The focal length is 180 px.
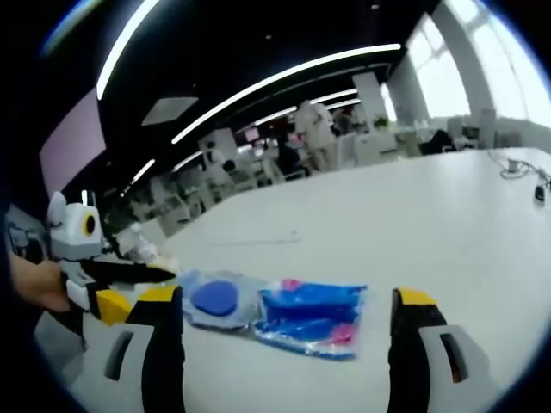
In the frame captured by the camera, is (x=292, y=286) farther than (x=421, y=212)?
No

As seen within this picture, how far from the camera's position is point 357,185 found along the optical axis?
61.4 cm

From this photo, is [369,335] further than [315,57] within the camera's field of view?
No

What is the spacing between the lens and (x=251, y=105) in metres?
4.61

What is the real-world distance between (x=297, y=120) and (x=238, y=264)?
255.1cm

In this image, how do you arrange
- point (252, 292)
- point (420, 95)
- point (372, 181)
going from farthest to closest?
point (420, 95) > point (372, 181) > point (252, 292)

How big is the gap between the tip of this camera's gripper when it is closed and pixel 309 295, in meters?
0.11

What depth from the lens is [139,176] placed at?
13.236 feet

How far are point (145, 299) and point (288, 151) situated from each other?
258.8 cm

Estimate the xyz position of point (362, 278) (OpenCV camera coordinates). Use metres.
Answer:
(0.115, 0.100, 0.238)

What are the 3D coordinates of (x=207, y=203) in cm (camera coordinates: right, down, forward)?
(-183.0, -15.7, 403.9)

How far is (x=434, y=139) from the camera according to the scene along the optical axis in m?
1.53

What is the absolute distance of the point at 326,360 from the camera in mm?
143

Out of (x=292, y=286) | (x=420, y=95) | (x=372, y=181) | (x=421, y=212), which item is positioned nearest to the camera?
(x=292, y=286)

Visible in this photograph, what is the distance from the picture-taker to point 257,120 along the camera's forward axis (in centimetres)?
483.4

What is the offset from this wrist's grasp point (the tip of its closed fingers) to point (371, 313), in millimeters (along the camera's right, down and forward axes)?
(94, 71, 50)

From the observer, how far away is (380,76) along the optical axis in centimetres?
391.9

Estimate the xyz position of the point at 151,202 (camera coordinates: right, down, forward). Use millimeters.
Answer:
(-3841, -217, 4273)

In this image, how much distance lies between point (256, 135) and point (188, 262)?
340.4cm

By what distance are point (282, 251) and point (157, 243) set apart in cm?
207.8

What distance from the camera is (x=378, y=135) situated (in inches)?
106.10

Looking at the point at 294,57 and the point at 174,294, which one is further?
the point at 294,57

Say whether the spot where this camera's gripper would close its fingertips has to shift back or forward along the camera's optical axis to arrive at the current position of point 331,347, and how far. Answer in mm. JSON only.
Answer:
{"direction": "forward", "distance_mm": 26}

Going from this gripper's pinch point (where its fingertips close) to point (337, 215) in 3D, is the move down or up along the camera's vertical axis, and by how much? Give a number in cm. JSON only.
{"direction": "up", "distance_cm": 4.2}

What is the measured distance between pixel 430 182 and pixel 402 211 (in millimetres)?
207

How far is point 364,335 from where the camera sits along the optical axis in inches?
6.06

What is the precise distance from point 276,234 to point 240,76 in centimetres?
389.7
